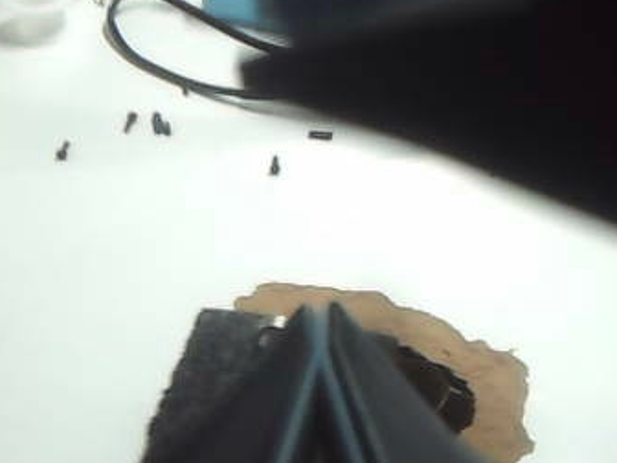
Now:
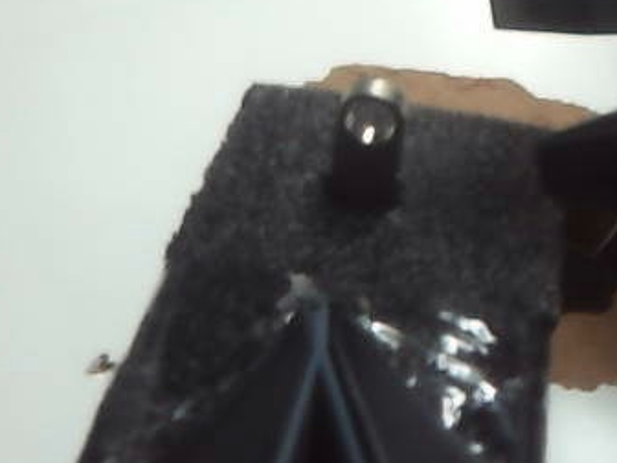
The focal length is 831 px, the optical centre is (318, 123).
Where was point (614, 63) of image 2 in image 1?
[453, 279]
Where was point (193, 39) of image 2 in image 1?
[157, 265]
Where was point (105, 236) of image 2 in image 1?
[97, 418]
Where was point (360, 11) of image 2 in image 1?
[278, 240]
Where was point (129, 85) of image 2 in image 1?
[111, 302]
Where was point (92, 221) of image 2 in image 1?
[87, 408]
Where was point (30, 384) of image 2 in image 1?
out of view
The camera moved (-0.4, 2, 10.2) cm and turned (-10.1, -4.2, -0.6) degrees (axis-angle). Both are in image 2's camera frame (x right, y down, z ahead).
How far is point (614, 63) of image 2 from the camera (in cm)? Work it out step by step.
Same point in image 1: (453, 279)
Lens distortion: small
With the camera's turn undone = (453, 279) rotated by (10.1, 4.2, 0.6) degrees = (513, 134)
Parallax in x = 513 - 614 = -101 px
Pixels from centre = 513 - 318 = 195 px
Depth = (focal length * move right - pixels from centre * move ahead) / parallax = (831 * (-0.4) - 195 * 10.2) / (-101) = (-332.4 - 1989) / (-101) = -2321.4 / (-101) = 23.0 cm
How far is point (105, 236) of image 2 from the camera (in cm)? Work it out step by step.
Same point in image 1: (97, 418)
Lens distortion: small
With the camera's turn undone = (97, 418) rotated by (10.1, 4.2, 0.6) degrees = (167, 256)
Parallax in x = 167 - 105 = 62 px
Pixels from centre = 167 - 318 = -151 px
Depth = (focal length * move right - pixels from centre * move ahead) / parallax = (831 * (-0.4) - (-151) * 10.2) / 62 = (-332.4 - (-1540.2)) / 62 = 1207.8 / 62 = 19.5 cm
